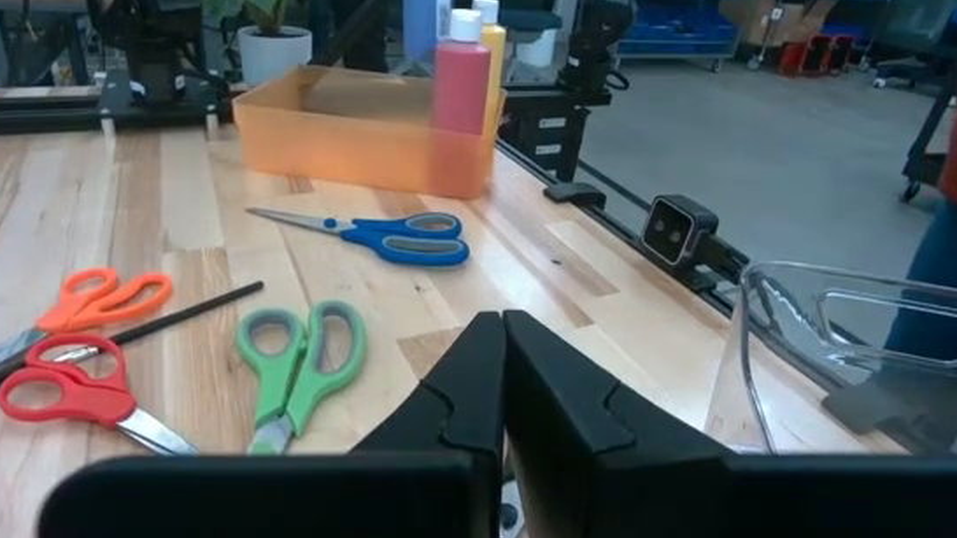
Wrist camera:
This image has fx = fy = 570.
Input: Is the horizontal gap from the white pot located at x=274, y=56 to the left edge bigger than half the image width?
Output: no
Input: If the robot shifts sideways to the camera's left, does it go away from or toward the white pot located at x=274, y=56?
Output: toward
